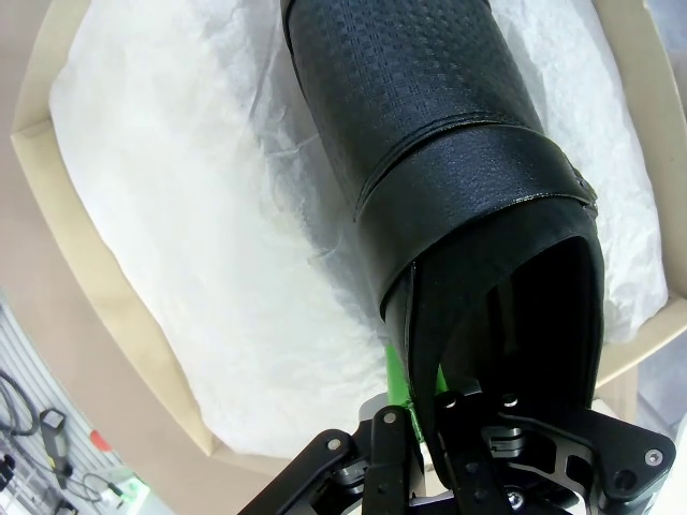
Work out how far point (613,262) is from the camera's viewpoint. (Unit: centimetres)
Roughly 19.5 centimetres from the viewpoint.
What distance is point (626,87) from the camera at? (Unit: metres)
Somewhere near 0.176 metres.
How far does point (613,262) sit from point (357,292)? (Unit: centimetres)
Roughly 15.7 centimetres.
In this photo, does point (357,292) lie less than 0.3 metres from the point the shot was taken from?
yes
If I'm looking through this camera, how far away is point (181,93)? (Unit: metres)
It's 0.160 metres away.
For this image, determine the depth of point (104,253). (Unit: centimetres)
Roughly 27.5 centimetres from the viewpoint.
